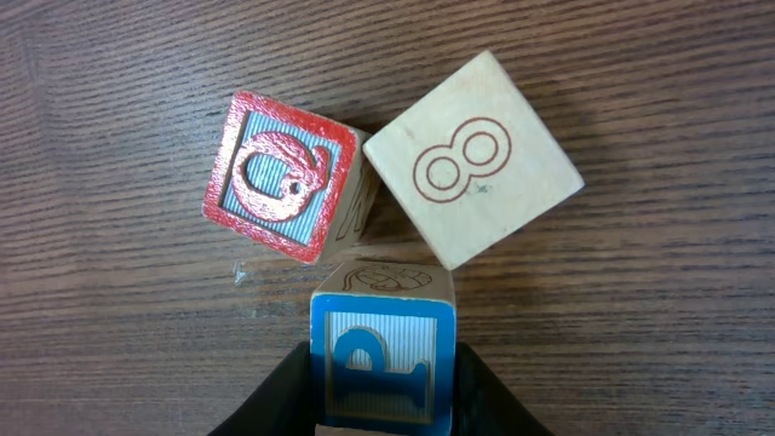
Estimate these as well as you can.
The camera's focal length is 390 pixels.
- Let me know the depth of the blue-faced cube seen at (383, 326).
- roughly 7.8 centimetres
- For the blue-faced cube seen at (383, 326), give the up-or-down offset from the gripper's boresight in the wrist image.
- up by 1.9 centimetres
